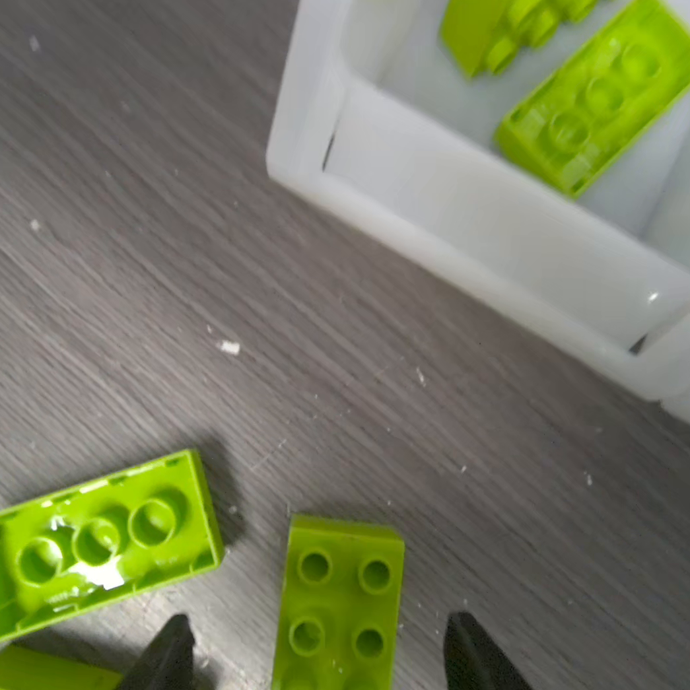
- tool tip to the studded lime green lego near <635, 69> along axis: 101 millimeters
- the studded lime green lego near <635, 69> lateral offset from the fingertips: Right by 99 millimeters
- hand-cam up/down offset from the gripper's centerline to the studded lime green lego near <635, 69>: Up by 107 millimeters
